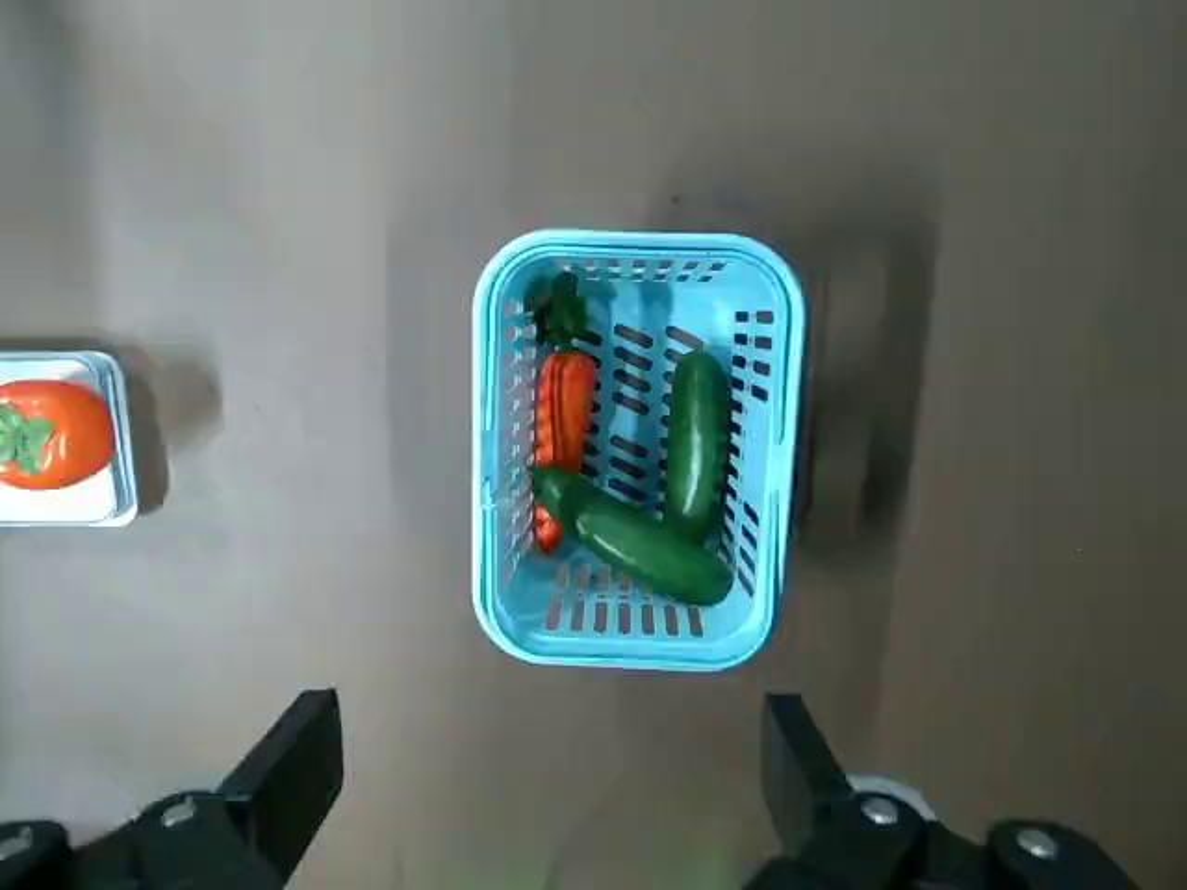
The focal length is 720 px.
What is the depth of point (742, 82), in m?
0.541
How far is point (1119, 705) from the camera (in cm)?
62.1
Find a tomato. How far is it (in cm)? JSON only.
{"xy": [56, 421], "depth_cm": 51.0}
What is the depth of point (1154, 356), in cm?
56.6
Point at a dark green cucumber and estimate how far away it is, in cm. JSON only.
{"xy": [620, 533], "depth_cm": 52.6}
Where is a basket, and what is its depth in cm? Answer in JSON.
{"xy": [664, 295], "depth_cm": 57.1}
